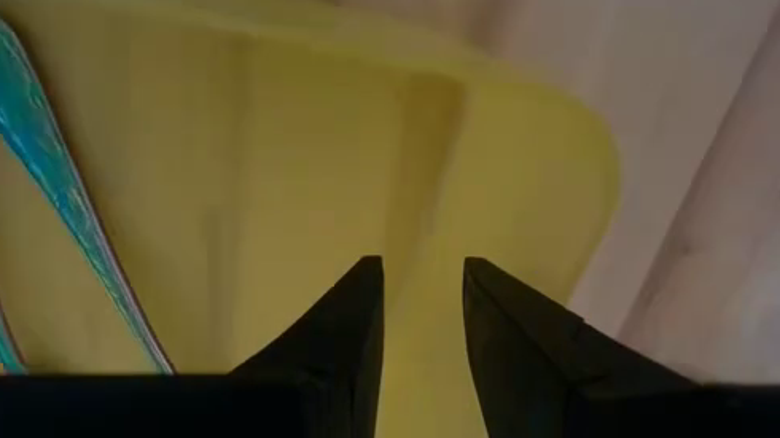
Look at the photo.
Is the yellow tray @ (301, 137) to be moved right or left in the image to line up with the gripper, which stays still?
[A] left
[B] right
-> [B]
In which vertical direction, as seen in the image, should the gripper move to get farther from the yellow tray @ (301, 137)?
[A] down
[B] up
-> [A]
